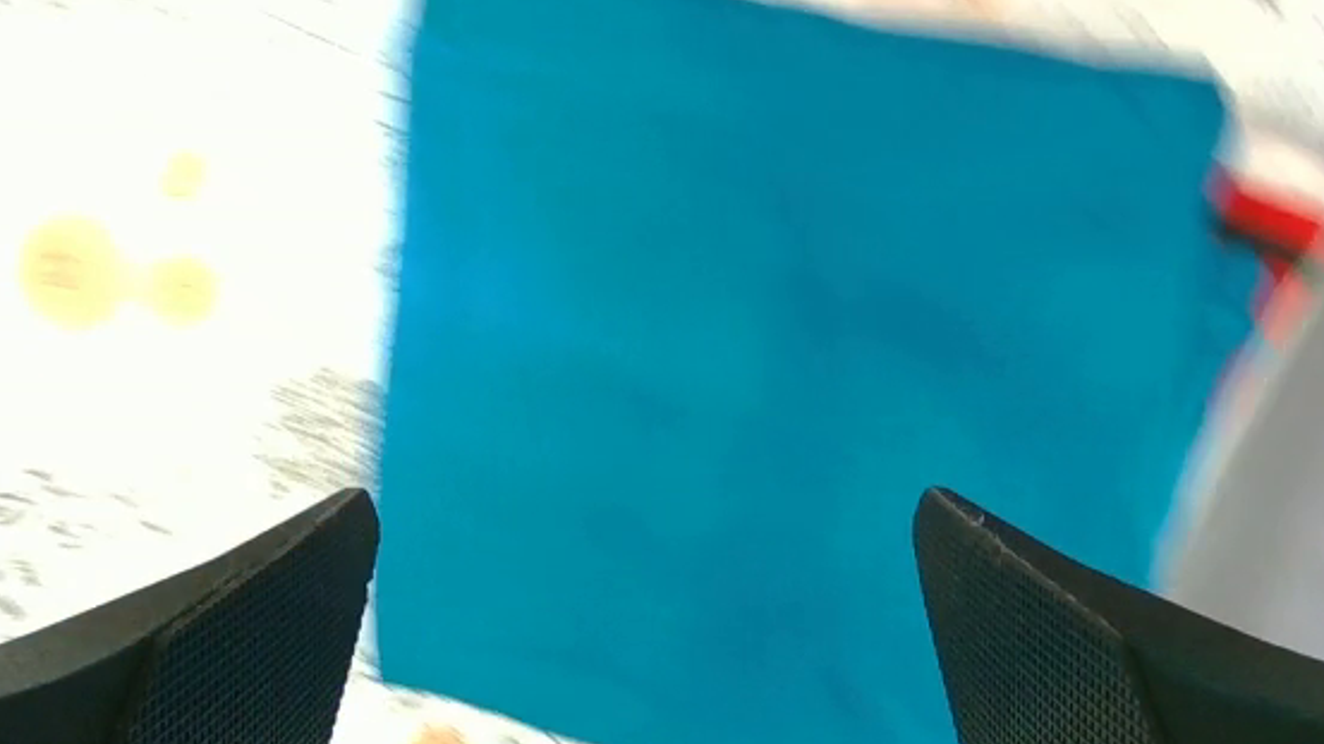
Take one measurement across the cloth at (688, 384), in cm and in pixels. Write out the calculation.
True span ≈ 23.1 cm
Opposite edges: (396, 332), (1176, 472)
Span in the image = √((1176 − 396)² + (472 − 332)²) = 792 px
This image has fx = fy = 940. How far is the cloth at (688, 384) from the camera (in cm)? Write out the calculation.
Distance from the camera = focal length × true span ÷ span in the image = 940 × 23.1 ÷ 792 = 27.4 cm
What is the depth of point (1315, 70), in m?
0.273
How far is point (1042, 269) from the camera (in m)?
0.262
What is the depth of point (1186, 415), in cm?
26.5
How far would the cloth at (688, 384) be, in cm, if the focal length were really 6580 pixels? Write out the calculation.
Distance from the camera = focal length × true span ÷ span in the image = 6580 × 23.1 ÷ 792 = 191.9 cm
